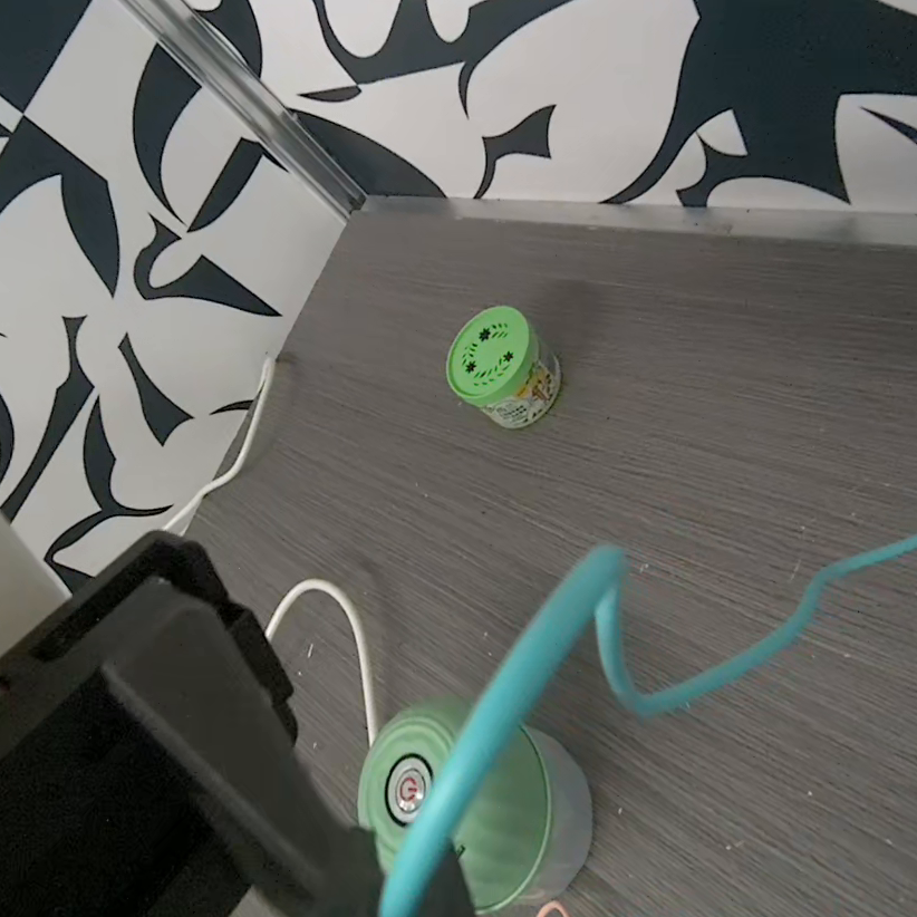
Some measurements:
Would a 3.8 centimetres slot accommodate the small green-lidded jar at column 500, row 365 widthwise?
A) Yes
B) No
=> B
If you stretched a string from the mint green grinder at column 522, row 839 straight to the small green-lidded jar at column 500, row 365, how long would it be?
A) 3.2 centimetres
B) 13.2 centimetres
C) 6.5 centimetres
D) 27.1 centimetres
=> D
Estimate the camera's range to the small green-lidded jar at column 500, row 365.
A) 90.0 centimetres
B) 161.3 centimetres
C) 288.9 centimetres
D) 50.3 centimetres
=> D
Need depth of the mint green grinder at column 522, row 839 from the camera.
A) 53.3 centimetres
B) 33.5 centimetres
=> B
